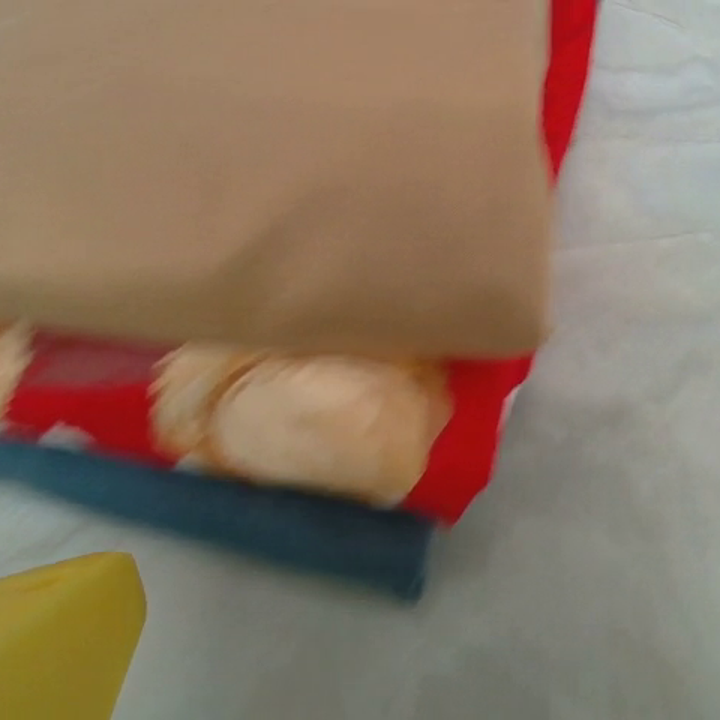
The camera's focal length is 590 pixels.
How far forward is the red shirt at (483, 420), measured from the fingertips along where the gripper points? 29 millimeters from the fingertips.
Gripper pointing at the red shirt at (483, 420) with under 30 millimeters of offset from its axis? yes
